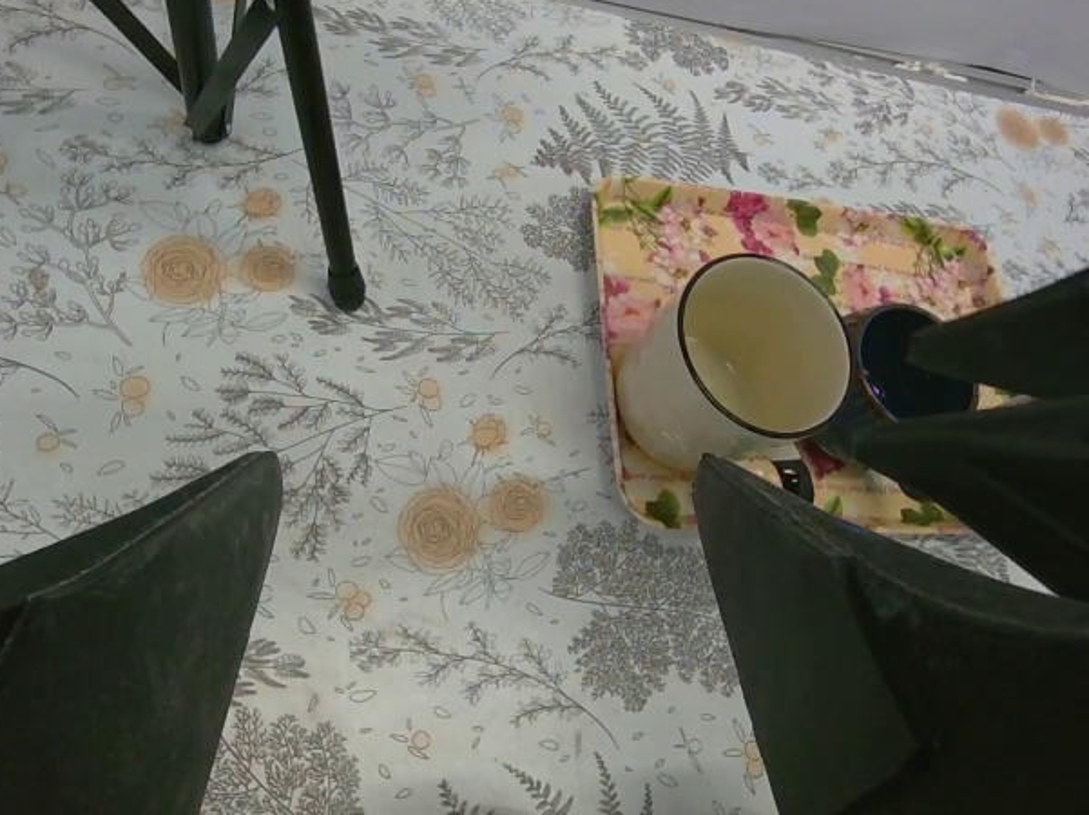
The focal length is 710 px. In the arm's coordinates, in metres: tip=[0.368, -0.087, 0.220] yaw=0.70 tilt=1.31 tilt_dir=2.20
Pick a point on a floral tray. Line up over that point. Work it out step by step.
Floral tray: pixel (656, 227)
Where the gripper would land: (374, 596)
Error right in the picture ≈ 0.154 m
Error up in the picture ≈ 0.225 m
Picture right, in the arm's axes = (cos(yaw), sin(yaw)) = (cos(0.70), sin(0.70)) = (0.765, 0.644)
Picture up, in the arm's axes = (-sin(yaw), cos(yaw)) = (-0.644, 0.765)
Move = error right × picture right + error up × picture up = 0.154 × (0.765, 0.644) + 0.225 × (-0.644, 0.765) = (-0.027, 0.271) m
Target = tip + move = (0.368, -0.087) + (-0.027, 0.271) = (0.341, 0.184) m
Distance to move = √((-0.027)² + 0.271²) = 0.272 m
Lined up before moving (within 0.02 m)? 0.272 ≥ 0.02, so no
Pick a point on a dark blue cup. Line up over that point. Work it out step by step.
Dark blue cup: pixel (868, 402)
Where the gripper would land: (374, 596)
Error right in the picture ≈ 0.229 m
Error up in the picture ≈ 0.093 m
Picture right, in the arm's axes = (cos(yaw), sin(yaw)) = (cos(0.70), sin(0.70)) = (0.765, 0.644)
Picture up, in the arm's axes = (-sin(yaw), cos(yaw)) = (-0.644, 0.765)
Move = error right × picture right + error up × picture up = 0.229 × (0.765, 0.644) + 0.093 × (-0.644, 0.765) = (0.115, 0.219) m
Target = tip + move = (0.368, -0.087) + (0.115, 0.219) = (0.483, 0.132) m
Distance to move = √(0.115² + 0.219²) = 0.247 m
Lined up before moving (within 0.02 m)? 0.247 ≥ 0.02, so no
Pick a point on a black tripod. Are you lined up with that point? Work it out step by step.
Black tripod: pixel (196, 71)
Where the gripper would land: (374, 596)
Error right in the picture ≈ -0.109 m
Error up in the picture ≈ 0.226 m
Picture right, in the arm's axes = (cos(yaw), sin(yaw)) = (cos(0.70), sin(0.70)) = (0.765, 0.644)
Picture up, in the arm's axes = (-sin(yaw), cos(yaw)) = (-0.644, 0.765)
Move = error right × picture right + error up × picture up = -0.109 × (0.765, 0.644) + 0.226 × (-0.644, 0.765) = (-0.229, 0.103) m
Target = tip + move = (0.368, -0.087) + (-0.229, 0.103) = (0.139, 0.016) m
Distance to move = √((-0.229)² + 0.103²) = 0.251 m
Lined up (within 0.02 m)? 0.251 ≥ 0.02, so no
